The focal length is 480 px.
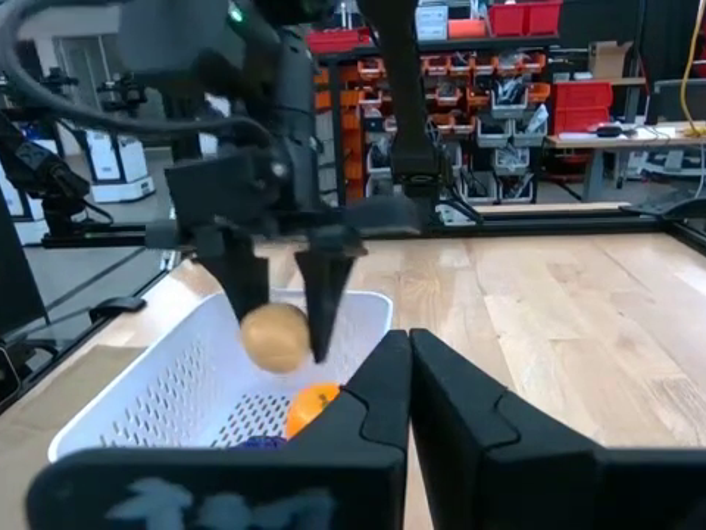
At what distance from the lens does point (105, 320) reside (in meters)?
0.53

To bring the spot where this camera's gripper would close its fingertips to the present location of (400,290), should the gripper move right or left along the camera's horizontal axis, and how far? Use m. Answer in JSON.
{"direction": "right", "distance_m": 0.044}

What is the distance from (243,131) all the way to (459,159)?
2116mm

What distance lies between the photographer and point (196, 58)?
0.745 ft

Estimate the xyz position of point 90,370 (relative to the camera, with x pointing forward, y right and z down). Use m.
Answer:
(0.429, -0.239, 0.096)

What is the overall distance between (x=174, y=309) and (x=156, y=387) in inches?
10.25

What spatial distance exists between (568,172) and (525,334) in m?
3.35

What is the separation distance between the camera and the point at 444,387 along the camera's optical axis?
73 millimetres

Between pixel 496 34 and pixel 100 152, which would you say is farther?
pixel 100 152

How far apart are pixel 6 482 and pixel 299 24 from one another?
35.5 centimetres

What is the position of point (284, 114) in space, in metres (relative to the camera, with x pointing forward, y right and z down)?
(0.292, -0.042, -0.093)

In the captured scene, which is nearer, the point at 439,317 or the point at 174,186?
the point at 174,186

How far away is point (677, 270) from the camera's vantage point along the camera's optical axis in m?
0.56

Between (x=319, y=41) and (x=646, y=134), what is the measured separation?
161.6 cm

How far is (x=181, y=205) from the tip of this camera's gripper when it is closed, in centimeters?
19.7

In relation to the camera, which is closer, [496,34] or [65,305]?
[496,34]

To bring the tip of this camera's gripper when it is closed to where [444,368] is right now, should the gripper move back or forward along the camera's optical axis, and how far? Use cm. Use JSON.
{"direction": "back", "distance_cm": 2.9}

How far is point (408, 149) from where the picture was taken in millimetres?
680

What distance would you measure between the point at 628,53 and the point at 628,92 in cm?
34.3

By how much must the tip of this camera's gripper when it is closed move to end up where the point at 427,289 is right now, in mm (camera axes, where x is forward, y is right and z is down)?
(449, 76, 10)

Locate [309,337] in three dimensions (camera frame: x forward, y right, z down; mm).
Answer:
(298, -27, 46)

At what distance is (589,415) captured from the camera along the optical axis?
33.8 cm

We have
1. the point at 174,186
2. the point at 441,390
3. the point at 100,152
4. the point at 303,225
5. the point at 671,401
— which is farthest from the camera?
the point at 100,152

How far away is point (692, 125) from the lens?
2.21 metres

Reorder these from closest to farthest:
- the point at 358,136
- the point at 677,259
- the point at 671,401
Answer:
the point at 671,401 < the point at 677,259 < the point at 358,136

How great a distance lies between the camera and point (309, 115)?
0.30 metres

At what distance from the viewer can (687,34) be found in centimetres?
329.8
